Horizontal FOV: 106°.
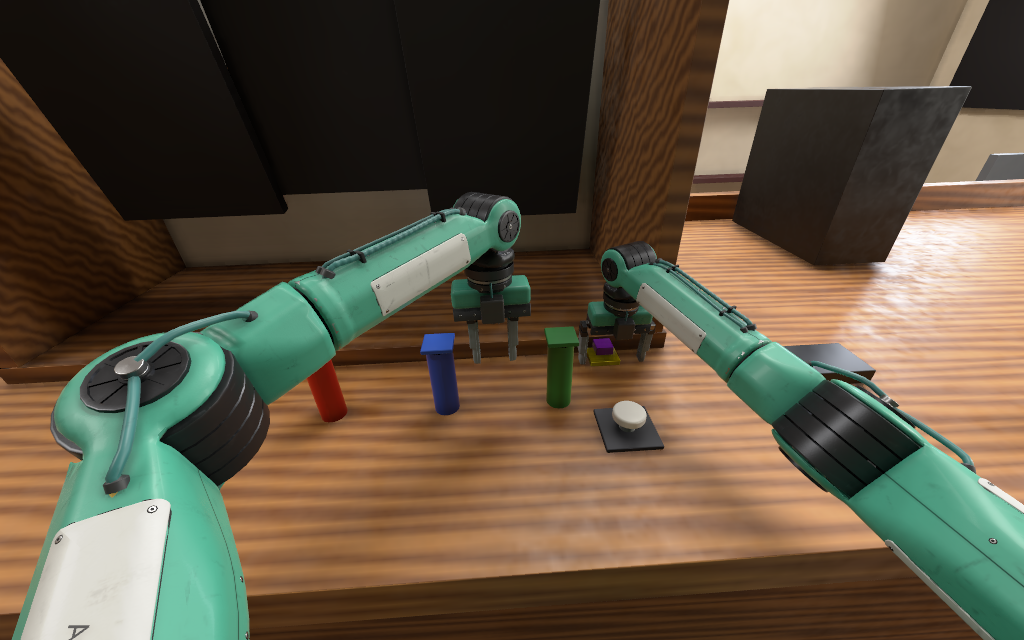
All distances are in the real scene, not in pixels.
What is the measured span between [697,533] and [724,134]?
4.641 meters

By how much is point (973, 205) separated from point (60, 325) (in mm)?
3045

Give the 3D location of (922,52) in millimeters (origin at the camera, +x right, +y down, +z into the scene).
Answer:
(3987, -2598, 3783)

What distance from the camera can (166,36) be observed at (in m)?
0.709

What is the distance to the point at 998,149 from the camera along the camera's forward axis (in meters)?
3.427

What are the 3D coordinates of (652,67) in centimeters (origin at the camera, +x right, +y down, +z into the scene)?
(25.3, -45.5, 70.1)

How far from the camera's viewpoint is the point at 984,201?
1616mm

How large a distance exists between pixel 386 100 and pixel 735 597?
1287 millimetres

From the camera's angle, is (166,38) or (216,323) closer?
(216,323)

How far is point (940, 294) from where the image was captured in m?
1.004

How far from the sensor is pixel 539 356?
821 millimetres

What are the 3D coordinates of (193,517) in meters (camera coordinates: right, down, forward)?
(-0.180, 0.112, 0.221)

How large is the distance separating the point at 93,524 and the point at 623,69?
40.43 inches

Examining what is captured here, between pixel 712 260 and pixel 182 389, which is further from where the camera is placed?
pixel 712 260

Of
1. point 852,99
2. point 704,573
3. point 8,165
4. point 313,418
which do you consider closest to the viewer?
point 704,573

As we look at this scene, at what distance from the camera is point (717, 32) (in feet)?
1.814

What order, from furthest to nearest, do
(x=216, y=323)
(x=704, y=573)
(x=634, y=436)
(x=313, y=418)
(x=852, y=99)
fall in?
(x=852, y=99)
(x=313, y=418)
(x=634, y=436)
(x=704, y=573)
(x=216, y=323)

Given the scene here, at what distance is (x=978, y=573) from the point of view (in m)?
0.279

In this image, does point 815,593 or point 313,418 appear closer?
point 313,418

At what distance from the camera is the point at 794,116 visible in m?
1.197

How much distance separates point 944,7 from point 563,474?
586.6 centimetres

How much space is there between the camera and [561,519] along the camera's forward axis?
512 mm

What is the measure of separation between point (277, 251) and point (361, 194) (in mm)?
329
